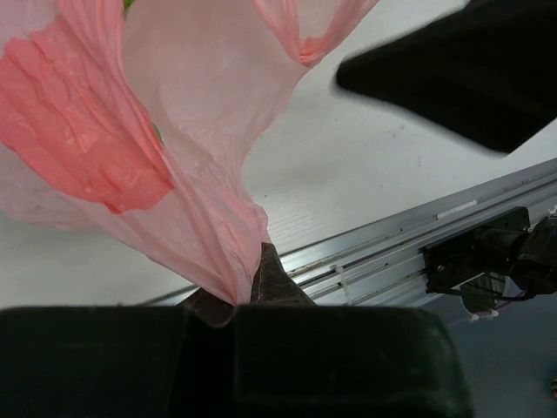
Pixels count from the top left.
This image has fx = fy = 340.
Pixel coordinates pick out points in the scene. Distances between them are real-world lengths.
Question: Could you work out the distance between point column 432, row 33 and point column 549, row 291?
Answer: 0.399 metres

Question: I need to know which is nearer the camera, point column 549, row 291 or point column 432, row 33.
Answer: point column 432, row 33

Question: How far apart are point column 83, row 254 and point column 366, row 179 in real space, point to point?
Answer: 0.325 metres

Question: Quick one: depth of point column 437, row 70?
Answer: 0.125 metres

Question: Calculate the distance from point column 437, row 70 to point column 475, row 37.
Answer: 0.015 metres

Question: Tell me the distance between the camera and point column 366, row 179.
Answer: 0.425 metres

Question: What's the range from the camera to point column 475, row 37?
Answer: 0.112 metres

